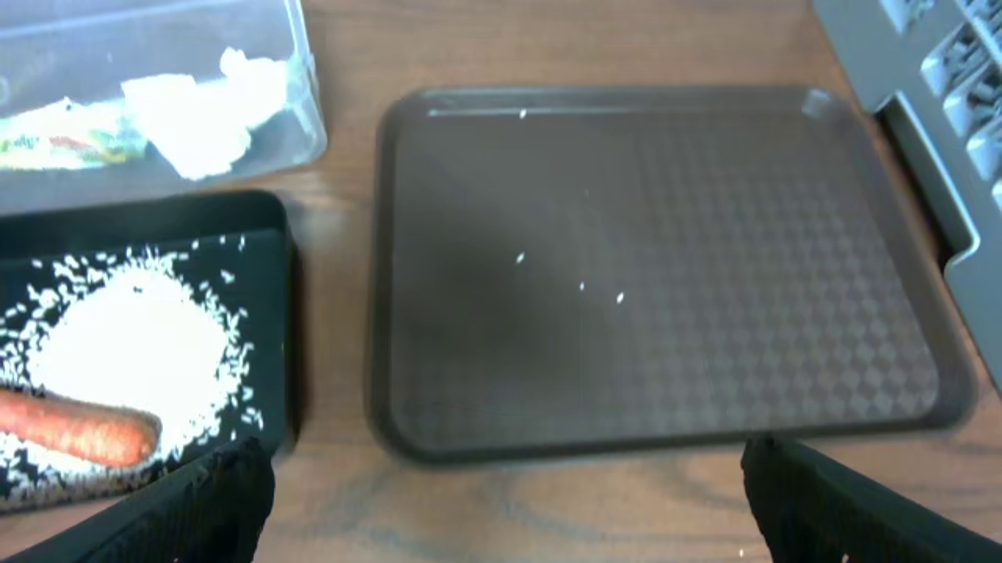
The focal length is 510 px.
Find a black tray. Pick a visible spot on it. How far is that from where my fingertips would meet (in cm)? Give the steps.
Where the fingertips would meet: pixel (500, 462), depth ≈ 9.5 cm
Black tray: pixel (700, 200), depth ≈ 40.2 cm
Ahead = object depth − fingertip depth = 40.2 − 9.5 = 30.7 cm
Right of the fingertips ≈ 15.6 cm
Down from the fingertips ≈ -9.8 cm
Distance = √(ahead² + right² + down²) = √(30.7² + 15.6² + (-9.8)²) = 35.8 cm
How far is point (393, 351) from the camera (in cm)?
34.2
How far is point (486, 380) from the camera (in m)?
0.336
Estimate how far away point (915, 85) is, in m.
0.400
